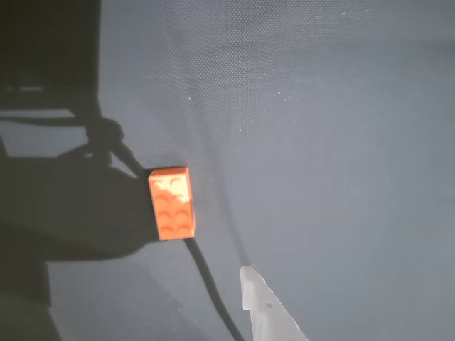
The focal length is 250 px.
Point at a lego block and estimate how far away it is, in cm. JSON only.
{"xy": [169, 185], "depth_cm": 11.3}
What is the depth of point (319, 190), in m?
0.12
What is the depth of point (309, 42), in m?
0.11
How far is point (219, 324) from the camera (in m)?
0.15
